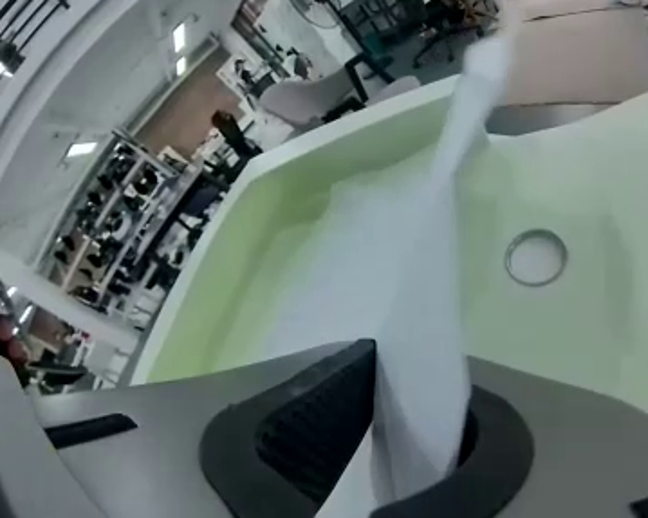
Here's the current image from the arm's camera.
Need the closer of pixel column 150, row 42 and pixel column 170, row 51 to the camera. pixel column 150, row 42
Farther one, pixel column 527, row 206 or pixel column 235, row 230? pixel column 235, row 230
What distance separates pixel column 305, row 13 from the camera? about 2.861 meters
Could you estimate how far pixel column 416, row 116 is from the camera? about 0.134 meters
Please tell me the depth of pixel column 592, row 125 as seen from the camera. about 0.096 meters
